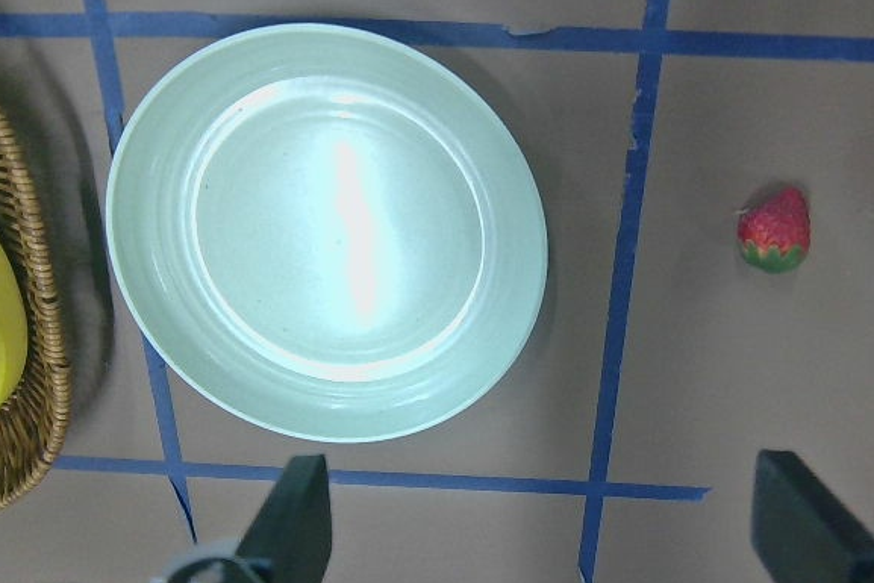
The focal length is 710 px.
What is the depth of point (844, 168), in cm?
31.9
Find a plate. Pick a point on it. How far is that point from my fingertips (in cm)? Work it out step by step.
Where the fingertips would meet: at (540, 469), depth ≈ 15.9 cm
Plate: at (327, 238), depth ≈ 33.4 cm
Ahead = object depth - fingertip depth = 33.4 - 15.9 = 17.5 cm
Right of the fingertips ≈ -8.7 cm
Down from the fingertips ≈ -6.7 cm
Straight-line distance = sqrt(ahead^2 + right^2 + down^2) = sqrt(17.5^2 + (-8.7)^2 + (-6.7)^2) = 20.7 cm
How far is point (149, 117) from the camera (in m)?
0.296
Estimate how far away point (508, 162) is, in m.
0.302
